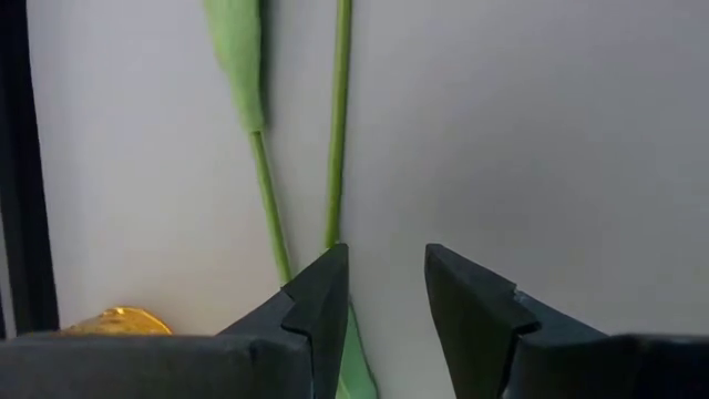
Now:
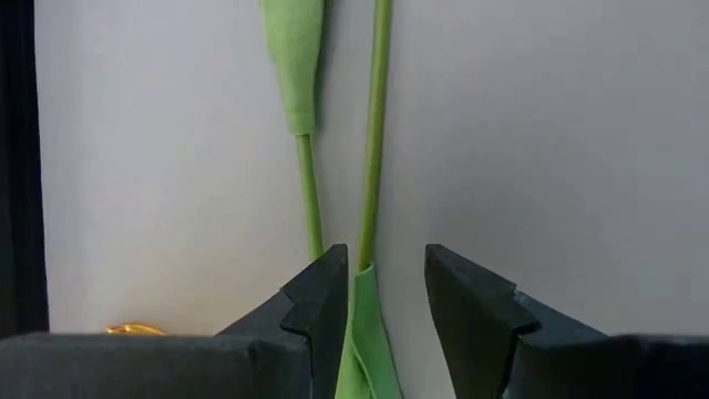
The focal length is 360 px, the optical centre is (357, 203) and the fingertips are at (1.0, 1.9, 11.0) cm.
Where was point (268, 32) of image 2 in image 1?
[215, 41]
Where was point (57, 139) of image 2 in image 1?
[55, 146]
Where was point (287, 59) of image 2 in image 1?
[234, 65]
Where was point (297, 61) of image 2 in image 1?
[243, 66]
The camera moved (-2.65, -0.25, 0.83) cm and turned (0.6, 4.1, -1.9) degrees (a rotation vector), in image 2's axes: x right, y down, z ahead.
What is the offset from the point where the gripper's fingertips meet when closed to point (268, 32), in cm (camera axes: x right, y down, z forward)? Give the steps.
Match in image 1: (215, 41)
Lens distortion: small
With the camera's turn undone = (215, 41) rotated by (-0.6, -4.1, 1.9) degrees = (191, 35)
Disparity in x = 191 − 268 = -77 px
Pixels from centre = 191 − 357 = -166 px
Depth = (focal length × move right − pixels from centre × move ahead) / disparity = (360 × (-2.65) − (-166) × 0.83) / (-77) = (-954 − (-137.78)) / (-77) = -816.22 / (-77) = 10.6 cm
Right of the camera = (x − centre x) × depth / focal length = (268 − 357) × 10.6 / 360 = -2.6 cm
Down from the camera = (y − centre y) × depth / focal length = (32 − 203) × 10.6 / 360 = -5.0 cm
From the fingertips = (right, down, depth) − fingertips = (-2.6, -5.0, 10.6) − (1.0, 1.9, 11.0) = (-3.6, -6.9, -0.4) cm
Between the fingers? no
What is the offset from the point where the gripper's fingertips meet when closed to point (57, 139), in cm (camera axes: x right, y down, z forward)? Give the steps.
Match in image 1: (55, 146)
Lens distortion: small
With the camera's turn undone = (55, 146) rotated by (-0.6, -4.1, 1.9) degrees = (11, 135)
Disparity in x = 11 − 57 = -46 px
Pixels from centre = 11 − 357 = -346 px
Depth = (focal length × move right − pixels from centre × move ahead) / disparity = (360 × (-2.65) − (-346) × 0.83) / (-46) = (-954 − (-287.18)) / (-46) = -666.82 / (-46) = 14.5 cm
Right of the camera ≈ -12.3 cm
Down from the camera ≈ -2.6 cm
From the fingertips = (right, down, depth) − fingertips = (-12.3, -2.6, 14.5) − (1.0, 1.9, 11.0) = (-13.3, -4.5, 3.5) cm
Between the fingers? no
